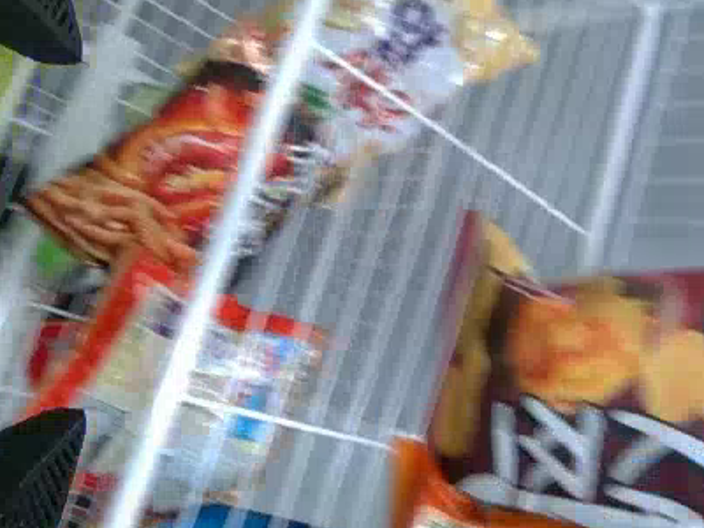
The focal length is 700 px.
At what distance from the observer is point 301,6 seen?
0.983ft

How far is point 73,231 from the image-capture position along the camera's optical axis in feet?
1.58

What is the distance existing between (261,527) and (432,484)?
0.18 meters

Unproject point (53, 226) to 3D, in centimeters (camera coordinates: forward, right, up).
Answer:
(48.3, -20.8, 2.7)

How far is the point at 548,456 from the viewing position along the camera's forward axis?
33.3 cm

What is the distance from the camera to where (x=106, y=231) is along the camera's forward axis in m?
0.48

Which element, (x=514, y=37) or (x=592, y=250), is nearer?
(x=592, y=250)

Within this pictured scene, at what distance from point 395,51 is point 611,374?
311 mm

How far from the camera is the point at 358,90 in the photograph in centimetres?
55.4

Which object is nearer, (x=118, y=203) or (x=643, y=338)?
(x=643, y=338)

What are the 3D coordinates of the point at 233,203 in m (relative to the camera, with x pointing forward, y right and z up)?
(0.286, -0.049, 0.025)

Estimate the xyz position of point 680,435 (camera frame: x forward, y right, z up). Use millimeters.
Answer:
(306, 144, -76)

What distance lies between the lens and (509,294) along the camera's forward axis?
0.35 metres

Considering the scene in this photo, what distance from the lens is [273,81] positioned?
0.29 meters

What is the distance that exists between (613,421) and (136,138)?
0.35m

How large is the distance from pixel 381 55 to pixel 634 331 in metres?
0.30

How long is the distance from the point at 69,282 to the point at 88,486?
151mm

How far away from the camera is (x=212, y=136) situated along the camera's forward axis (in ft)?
1.59

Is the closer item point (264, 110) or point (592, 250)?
point (264, 110)

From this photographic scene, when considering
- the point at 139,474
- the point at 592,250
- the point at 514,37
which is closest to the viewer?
the point at 139,474

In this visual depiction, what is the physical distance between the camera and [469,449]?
14.07 inches

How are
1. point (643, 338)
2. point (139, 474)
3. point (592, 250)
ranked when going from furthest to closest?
point (592, 250), point (643, 338), point (139, 474)

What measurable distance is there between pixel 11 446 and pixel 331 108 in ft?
1.42
